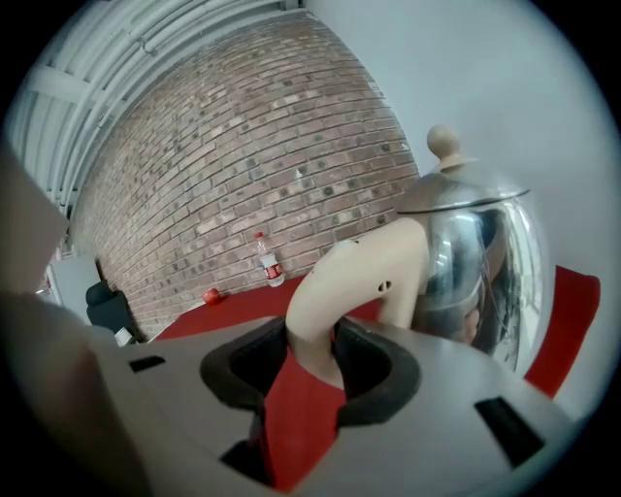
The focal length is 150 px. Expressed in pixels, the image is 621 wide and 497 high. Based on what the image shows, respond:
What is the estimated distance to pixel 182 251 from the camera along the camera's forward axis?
617mm

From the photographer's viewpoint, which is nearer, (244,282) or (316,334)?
(316,334)

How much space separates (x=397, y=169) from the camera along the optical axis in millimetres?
543

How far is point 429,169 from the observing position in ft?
1.560

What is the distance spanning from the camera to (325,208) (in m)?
0.576

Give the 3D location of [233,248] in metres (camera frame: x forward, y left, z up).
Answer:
(0.610, 0.339, -0.019)

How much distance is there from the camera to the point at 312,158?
543mm

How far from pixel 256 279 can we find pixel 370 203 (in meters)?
0.588

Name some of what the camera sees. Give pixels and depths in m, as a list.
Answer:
- cream handle (340, 282): 0.080 m

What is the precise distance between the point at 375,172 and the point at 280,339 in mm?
656

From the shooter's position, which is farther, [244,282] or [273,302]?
[244,282]

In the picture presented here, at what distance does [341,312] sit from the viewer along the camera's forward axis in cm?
8.3

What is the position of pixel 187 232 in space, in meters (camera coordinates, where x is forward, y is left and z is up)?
(0.599, 0.597, 0.059)

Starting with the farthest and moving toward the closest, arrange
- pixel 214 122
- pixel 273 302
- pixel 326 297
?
pixel 214 122 → pixel 273 302 → pixel 326 297

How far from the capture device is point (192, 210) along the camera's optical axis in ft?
1.903

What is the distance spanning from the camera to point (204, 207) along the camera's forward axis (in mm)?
579

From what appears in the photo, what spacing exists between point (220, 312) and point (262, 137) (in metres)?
0.718

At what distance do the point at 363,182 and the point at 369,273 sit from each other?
577 mm
